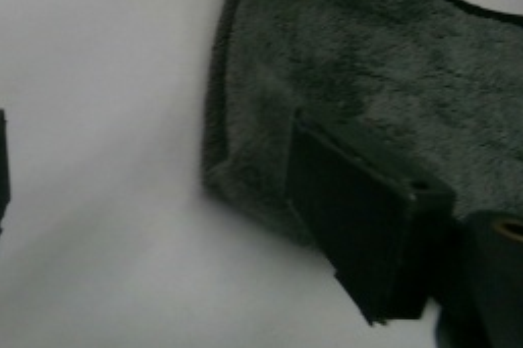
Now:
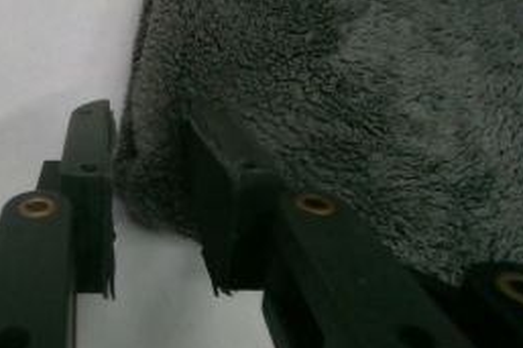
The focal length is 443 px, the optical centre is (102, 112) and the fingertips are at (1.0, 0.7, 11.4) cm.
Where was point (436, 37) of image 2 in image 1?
[442, 111]
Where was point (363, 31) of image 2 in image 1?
[381, 102]
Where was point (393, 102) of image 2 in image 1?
[413, 149]
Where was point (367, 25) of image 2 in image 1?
[383, 98]
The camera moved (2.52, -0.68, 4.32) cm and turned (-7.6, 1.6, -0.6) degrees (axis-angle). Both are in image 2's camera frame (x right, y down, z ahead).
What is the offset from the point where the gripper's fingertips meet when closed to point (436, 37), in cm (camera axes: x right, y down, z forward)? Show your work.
Match in image 1: (442, 111)
Lens distortion: too large to triangulate
Depth by eye ≈ 13.2 cm
Right of the camera ≈ 10.1 cm
Down from the camera ≈ -2.3 cm
Offset = (right, down, depth) - fingertips = (10.1, -2.3, 13.2) - (1.0, 0.7, 11.4) = (9.1, -3.0, 1.8) cm
Would closing now pinch that exact spot? no
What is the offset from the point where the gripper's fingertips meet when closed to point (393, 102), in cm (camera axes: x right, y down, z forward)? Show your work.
Match in image 1: (413, 149)
Lens distortion: small
Without the rotation = (413, 149) rotated by (7.6, -1.6, 0.6) degrees = (394, 93)
Shift in y = 93 - 102 = -9 px, too small to triangulate
Depth by eye ≈ 11.6 cm
Right of the camera = (x - centre x) · depth / focal length = (393 - 102) · 11.6 / 443 = 7.6 cm
Down from the camera = (y - centre y) · depth / focal length = (102 - 112) · 11.6 / 443 = -0.3 cm
Offset = (right, down, depth) - fingertips = (7.6, -0.3, 11.6) - (1.0, 0.7, 11.4) = (6.6, -1.0, 0.2) cm
Would closing now pinch that exact spot? no
